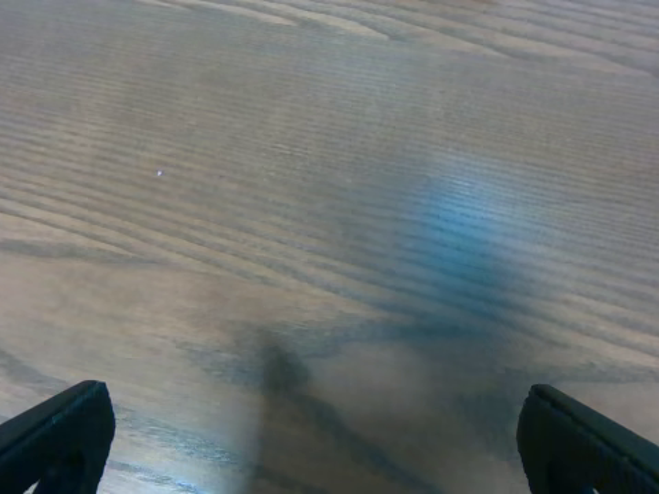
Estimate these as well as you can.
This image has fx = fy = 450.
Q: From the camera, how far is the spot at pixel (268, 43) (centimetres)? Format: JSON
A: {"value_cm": 28.3}
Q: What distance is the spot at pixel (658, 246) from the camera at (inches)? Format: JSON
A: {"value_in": 8.7}
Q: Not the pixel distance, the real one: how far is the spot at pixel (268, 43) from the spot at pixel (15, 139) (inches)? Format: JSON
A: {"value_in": 6.3}
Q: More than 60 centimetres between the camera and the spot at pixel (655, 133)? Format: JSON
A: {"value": false}
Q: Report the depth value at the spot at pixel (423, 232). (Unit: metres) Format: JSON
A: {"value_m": 0.222}
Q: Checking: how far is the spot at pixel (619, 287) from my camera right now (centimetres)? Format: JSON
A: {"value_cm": 21.1}
